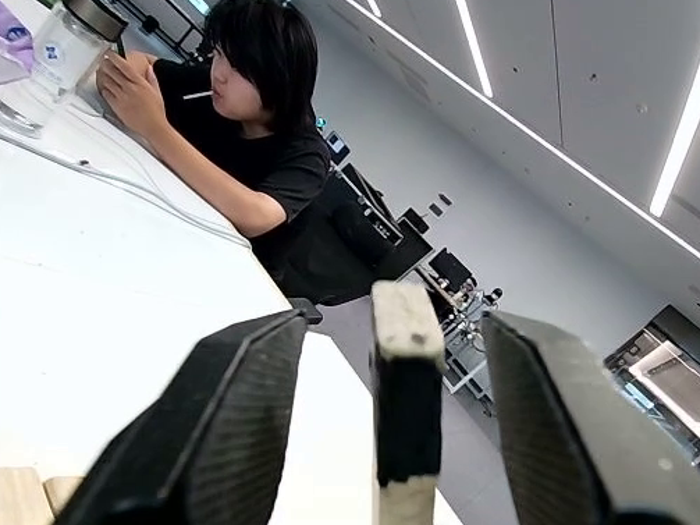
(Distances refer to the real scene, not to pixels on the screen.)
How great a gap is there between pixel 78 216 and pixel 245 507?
550mm

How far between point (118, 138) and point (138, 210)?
0.797 ft

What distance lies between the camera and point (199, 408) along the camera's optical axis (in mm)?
62

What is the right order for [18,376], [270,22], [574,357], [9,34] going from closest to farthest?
[574,357], [18,376], [9,34], [270,22]

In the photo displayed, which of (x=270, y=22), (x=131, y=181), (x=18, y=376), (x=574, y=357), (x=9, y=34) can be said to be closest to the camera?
(x=574, y=357)

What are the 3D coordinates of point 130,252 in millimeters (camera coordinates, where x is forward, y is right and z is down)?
(541, -264, -10)

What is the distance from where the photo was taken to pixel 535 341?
7.0 cm

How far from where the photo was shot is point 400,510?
78 mm

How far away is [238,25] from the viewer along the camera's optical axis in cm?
92.9

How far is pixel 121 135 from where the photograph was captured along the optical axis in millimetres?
834

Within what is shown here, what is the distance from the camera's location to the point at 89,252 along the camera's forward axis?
0.482 m

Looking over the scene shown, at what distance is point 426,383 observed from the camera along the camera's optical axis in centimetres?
7.1

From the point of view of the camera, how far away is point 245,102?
3.234 feet

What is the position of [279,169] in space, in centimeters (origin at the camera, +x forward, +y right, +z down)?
(104.0, -16.6, -22.0)

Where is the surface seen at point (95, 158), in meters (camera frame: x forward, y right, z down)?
(0.674, -0.373, -0.152)

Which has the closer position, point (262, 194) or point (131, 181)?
point (131, 181)

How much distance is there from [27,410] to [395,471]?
0.315m

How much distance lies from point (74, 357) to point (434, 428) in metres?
0.370

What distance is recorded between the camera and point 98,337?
0.390 meters

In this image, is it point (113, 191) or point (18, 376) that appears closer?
point (18, 376)

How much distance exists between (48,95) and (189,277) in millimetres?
275

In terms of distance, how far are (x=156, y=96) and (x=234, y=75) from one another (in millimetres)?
176

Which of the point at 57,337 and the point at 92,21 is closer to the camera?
the point at 57,337
